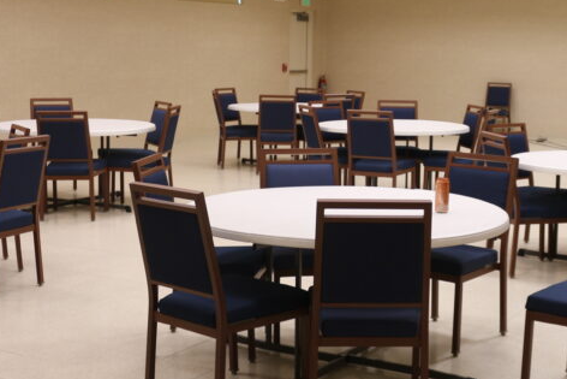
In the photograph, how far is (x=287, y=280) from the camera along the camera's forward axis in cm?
616

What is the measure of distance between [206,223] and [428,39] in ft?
48.5

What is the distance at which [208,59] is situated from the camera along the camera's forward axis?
631 inches

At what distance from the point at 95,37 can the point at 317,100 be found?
13.5 feet

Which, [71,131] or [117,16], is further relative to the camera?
[117,16]

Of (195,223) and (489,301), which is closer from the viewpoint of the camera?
(195,223)

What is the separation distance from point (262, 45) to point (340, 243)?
45.7ft

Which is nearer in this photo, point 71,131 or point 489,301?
point 489,301

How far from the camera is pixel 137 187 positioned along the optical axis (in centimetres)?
386

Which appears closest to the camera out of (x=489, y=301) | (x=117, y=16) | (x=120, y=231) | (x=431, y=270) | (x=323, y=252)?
(x=323, y=252)

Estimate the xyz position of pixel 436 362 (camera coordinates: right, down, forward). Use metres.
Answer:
(0.75, 0.84, 4.55)

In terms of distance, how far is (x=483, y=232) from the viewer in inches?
156

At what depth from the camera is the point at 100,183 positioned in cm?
889

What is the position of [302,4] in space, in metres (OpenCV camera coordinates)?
(0.36, -3.57, 18.03)

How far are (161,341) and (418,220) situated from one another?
1.98 m

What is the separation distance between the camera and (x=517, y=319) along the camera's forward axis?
207 inches

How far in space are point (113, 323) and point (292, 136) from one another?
5.62 metres

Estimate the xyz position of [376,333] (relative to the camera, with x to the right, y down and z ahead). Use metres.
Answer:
(0.36, 0.55, 3.61)

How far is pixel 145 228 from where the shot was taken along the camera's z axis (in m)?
3.90

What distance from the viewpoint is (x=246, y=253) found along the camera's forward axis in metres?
4.76

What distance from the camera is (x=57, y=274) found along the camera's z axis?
6.38 meters

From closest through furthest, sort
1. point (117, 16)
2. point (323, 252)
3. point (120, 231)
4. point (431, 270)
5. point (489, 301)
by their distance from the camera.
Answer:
point (323, 252), point (431, 270), point (489, 301), point (120, 231), point (117, 16)

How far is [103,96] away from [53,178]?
6144mm
